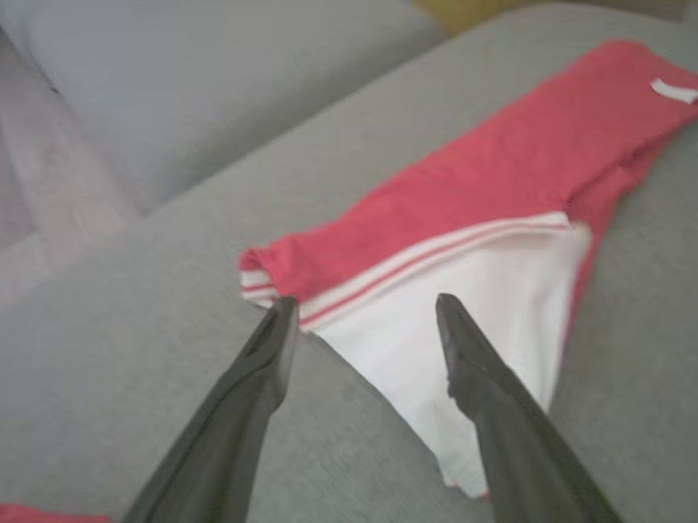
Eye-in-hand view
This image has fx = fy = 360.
**Question:** Depth reading at the garment at 518,159 (centimetres)? Roughly is fine. Answer in JSON.
**Answer:** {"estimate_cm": 24}

**Question:** Depth reading at point 75,346 (centimetres)? Roughly is fine. Answer in JSON.
**Answer:** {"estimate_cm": 24}

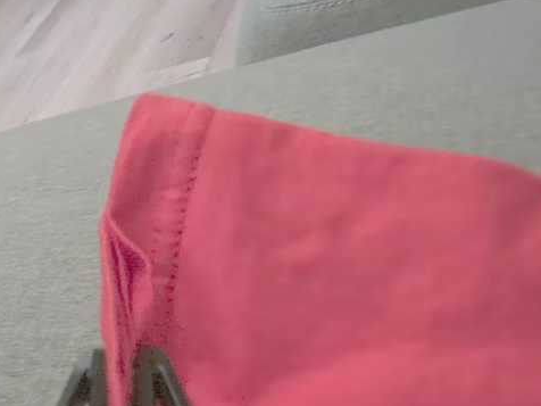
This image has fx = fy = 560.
**Question:** Depth reading at point 110,126 (centimetres)? Roughly is fine. Answer in JSON.
**Answer:** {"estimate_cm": 33}

**Question:** Depth reading at point 331,209 (centimetres)? Roughly is fine. Answer in JSON.
**Answer:** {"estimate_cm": 13}

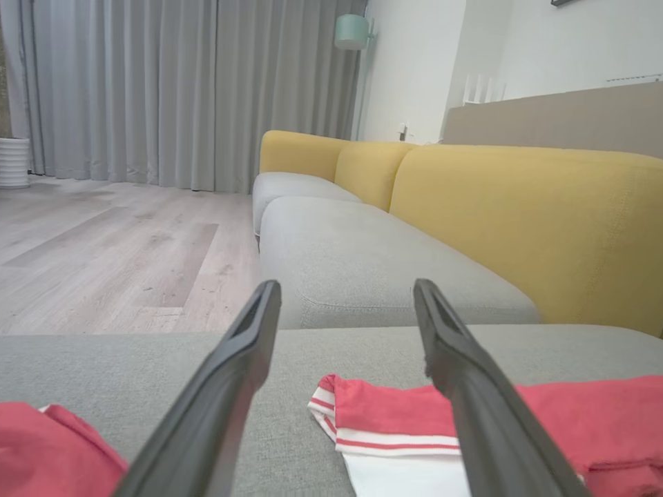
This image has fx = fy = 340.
**Question:** Depth reading at point 220,294 (centimetres)? Roughly is fine. Answer in JSON.
**Answer:** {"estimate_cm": 128}

**Question:** Depth reading at the yellow backrest at 545,220 (centimetres)? Roughly is fine. Answer in JSON.
**Answer:** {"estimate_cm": 77}

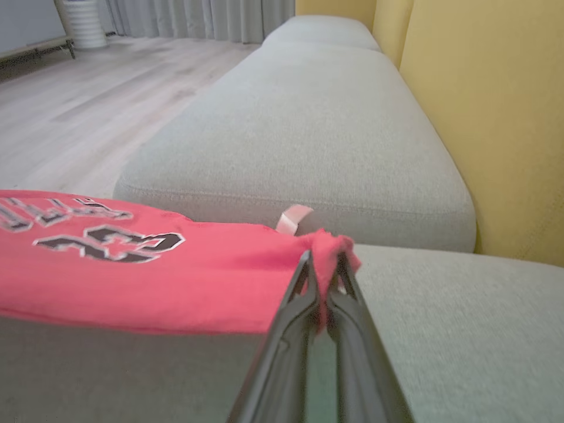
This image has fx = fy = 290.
**Question:** Depth reading at the sofa at 306,129 (centimetres)? Roughly is fine. Answer in JSON.
**Answer:** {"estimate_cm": 49}

**Question:** Depth reading at point 452,368 (centimetres)? Roughly is fine. Answer in JSON.
**Answer:** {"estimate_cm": 17}

